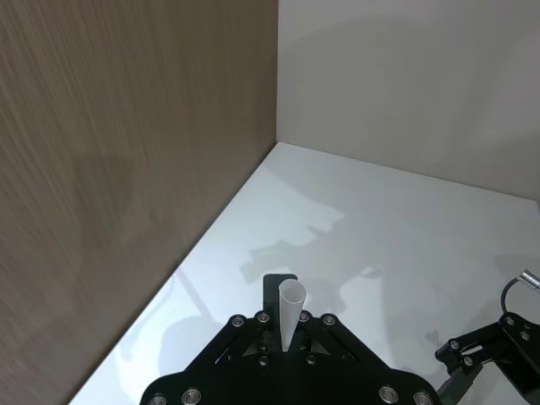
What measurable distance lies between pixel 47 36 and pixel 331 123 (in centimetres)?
54.2

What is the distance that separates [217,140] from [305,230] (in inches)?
7.81

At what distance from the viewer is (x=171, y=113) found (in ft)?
1.326

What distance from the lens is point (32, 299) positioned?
29.6cm

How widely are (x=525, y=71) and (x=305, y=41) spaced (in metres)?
0.343

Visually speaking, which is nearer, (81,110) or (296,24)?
(81,110)

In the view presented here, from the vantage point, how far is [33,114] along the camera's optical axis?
0.825 ft

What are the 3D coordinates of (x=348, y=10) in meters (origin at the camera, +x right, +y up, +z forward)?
(0.125, 0.307, 0.562)

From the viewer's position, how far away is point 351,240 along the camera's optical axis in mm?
558

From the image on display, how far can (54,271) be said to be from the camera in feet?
1.012

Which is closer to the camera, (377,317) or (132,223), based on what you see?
(132,223)

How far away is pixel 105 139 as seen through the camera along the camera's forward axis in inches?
12.75

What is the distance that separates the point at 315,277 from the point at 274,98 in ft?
1.253

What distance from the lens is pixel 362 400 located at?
12.0cm

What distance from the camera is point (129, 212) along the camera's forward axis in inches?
15.15

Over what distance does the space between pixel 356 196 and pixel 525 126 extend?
0.953 feet

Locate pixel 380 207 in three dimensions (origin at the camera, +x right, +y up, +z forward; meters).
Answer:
(0.195, -0.010, 0.623)

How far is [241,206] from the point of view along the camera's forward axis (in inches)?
24.34

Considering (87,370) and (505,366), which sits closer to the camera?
(505,366)

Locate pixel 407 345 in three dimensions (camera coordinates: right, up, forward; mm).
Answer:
(167, -174, 425)

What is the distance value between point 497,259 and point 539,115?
0.237 meters

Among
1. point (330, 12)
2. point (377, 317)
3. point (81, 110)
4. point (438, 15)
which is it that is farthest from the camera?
point (330, 12)

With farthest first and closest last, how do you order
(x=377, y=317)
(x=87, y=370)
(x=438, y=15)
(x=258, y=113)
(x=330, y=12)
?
(x=258, y=113), (x=330, y=12), (x=438, y=15), (x=377, y=317), (x=87, y=370)
